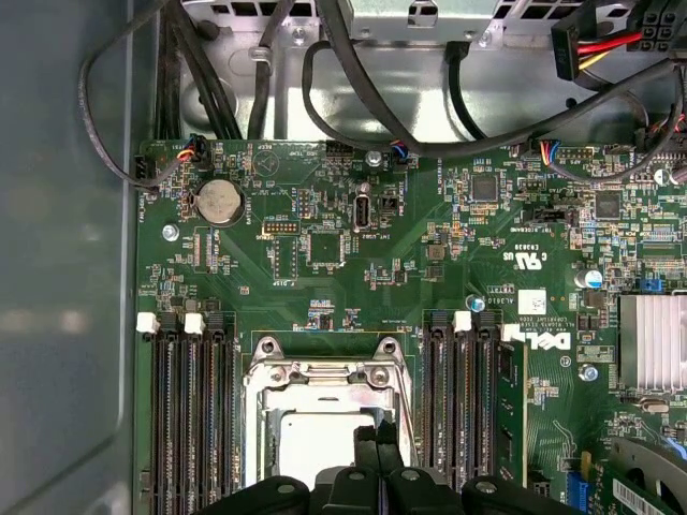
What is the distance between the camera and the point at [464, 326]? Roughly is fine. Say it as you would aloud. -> eighteen centimetres
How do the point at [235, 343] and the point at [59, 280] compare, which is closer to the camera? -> the point at [59, 280]
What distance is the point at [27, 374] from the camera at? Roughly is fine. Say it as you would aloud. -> thirteen centimetres
